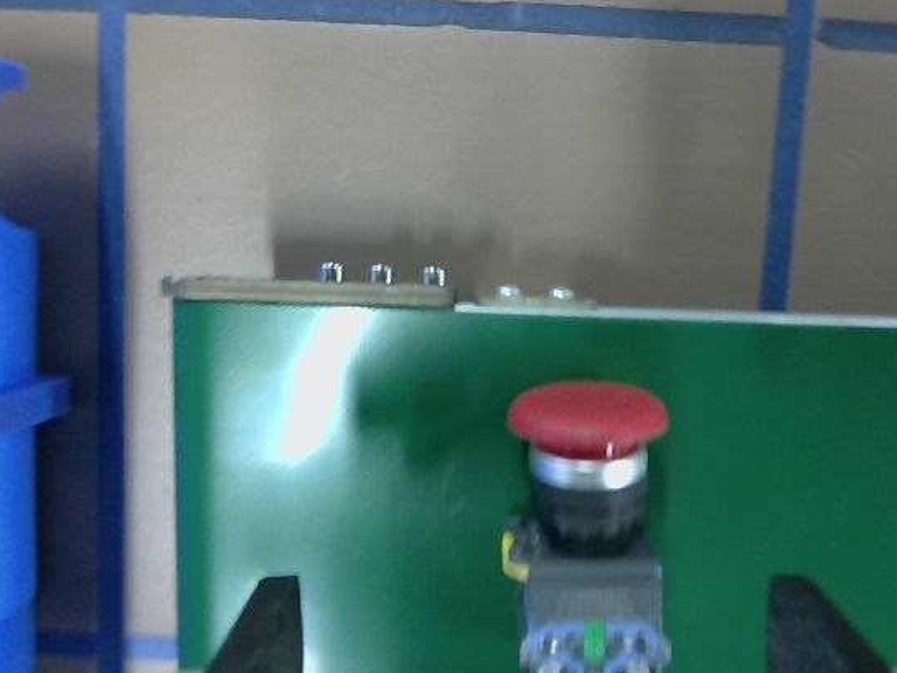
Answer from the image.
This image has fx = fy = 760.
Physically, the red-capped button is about 1.7 inches in length.
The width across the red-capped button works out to 0.8 inches.
